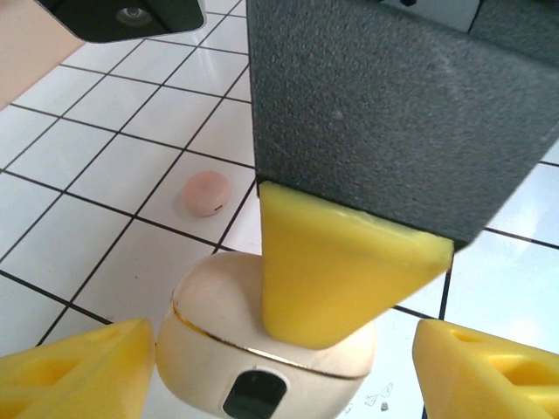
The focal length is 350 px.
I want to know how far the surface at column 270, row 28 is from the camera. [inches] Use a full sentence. The surface at column 270, row 28 is at a depth of 1.8 inches.
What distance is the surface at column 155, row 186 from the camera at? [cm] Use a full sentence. The camera sees the surface at column 155, row 186 at a depth of 37.7 centimeters.
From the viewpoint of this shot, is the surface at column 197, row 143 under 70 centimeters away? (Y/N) Y
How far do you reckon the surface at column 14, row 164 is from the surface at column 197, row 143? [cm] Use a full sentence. The actual distance between the surface at column 14, row 164 and the surface at column 197, row 143 is close to 22.8 centimeters.
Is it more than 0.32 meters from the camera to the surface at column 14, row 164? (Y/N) Y
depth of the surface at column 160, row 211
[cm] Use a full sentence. The estimated depth of the surface at column 160, row 211 from the camera is 35.6 centimeters.
